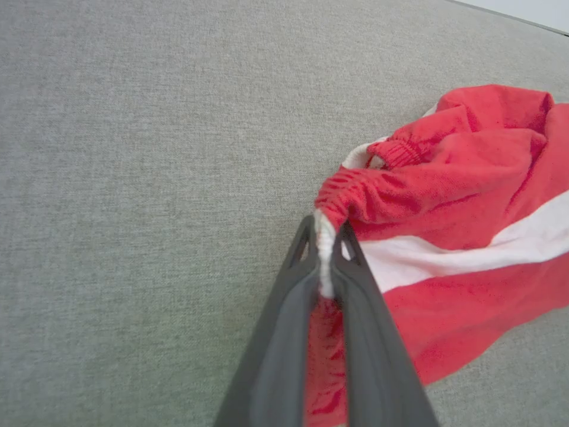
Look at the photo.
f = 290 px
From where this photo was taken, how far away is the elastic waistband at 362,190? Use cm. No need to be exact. Approx. 11 cm
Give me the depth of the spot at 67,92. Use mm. Approx. 171 mm
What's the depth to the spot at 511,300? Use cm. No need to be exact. Approx. 14 cm
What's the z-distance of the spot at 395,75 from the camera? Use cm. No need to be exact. Approx. 23 cm
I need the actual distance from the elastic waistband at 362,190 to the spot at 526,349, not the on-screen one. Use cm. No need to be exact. Approx. 16 cm
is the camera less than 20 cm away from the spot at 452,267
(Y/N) Y
